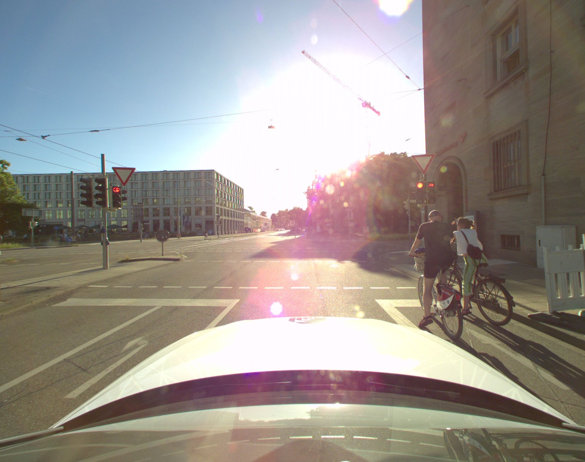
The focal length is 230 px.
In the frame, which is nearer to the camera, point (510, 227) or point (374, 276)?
point (374, 276)

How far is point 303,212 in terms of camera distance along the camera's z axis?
257 feet

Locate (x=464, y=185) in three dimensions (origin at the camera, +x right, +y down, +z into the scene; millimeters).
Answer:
(8070, -2095, 10552)

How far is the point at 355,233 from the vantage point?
4629 centimetres

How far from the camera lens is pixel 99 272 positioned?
8756 mm

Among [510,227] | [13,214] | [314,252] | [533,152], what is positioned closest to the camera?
[533,152]

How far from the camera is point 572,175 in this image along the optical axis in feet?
20.0

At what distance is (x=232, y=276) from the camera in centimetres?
787

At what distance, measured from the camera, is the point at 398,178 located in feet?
131

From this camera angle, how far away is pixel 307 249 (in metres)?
17.6

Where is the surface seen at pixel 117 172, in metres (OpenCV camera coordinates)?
(-6.78, -2.26, 9.46)

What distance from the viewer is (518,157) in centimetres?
774

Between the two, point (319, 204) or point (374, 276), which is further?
point (319, 204)

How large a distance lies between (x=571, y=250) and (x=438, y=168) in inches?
417

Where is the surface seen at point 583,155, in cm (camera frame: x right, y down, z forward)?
(778, -200, 582)

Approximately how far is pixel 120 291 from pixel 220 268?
3593mm

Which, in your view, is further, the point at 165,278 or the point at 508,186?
the point at 508,186

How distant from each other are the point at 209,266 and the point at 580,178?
12.4 metres

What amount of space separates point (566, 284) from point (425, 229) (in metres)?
2.34

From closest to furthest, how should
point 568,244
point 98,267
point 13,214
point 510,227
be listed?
point 568,244
point 510,227
point 98,267
point 13,214

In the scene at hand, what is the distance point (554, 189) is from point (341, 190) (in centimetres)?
4062

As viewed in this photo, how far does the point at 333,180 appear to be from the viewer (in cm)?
4445

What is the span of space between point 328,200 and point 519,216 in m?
36.8
